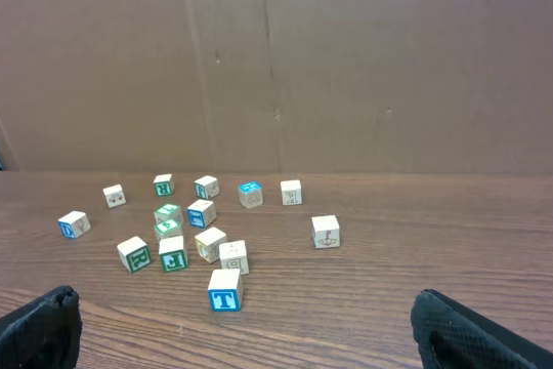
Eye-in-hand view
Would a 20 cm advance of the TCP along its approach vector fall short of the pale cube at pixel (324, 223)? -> Yes
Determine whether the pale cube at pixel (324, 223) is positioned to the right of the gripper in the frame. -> Yes
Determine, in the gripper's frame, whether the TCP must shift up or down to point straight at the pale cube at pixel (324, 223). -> Down
